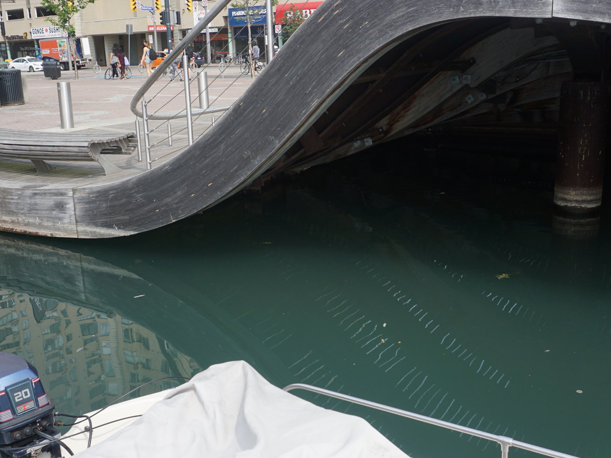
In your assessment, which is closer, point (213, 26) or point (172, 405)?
point (172, 405)

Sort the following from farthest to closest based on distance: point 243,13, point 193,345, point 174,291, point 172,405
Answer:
point 243,13 → point 174,291 → point 193,345 → point 172,405

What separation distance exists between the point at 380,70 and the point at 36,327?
4968mm

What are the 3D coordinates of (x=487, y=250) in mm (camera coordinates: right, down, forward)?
(2424, 283, 9269)

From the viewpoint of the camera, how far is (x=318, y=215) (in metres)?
11.2

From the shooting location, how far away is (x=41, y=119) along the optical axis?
15785 mm

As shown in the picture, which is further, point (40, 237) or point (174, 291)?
point (40, 237)

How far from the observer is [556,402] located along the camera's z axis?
17.3ft

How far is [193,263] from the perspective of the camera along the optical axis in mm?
8890

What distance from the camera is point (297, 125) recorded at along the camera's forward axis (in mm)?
7188

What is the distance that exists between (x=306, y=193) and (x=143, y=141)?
13.7ft

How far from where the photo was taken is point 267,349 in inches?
256

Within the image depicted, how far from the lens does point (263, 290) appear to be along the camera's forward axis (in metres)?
8.00

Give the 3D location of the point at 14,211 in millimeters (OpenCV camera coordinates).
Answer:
(-3909, -229, 9438)

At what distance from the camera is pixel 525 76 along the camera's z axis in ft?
40.0

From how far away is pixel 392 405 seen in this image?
5.40 meters

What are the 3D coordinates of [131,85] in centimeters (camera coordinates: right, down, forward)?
(-698, -576, 2821)

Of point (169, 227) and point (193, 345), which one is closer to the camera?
point (193, 345)

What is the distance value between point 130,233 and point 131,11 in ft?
181

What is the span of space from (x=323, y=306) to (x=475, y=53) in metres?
5.12

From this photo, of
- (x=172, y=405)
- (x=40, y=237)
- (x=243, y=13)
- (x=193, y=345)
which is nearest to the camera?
(x=172, y=405)

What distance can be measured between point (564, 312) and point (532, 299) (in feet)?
1.38

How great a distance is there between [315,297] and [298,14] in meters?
34.2
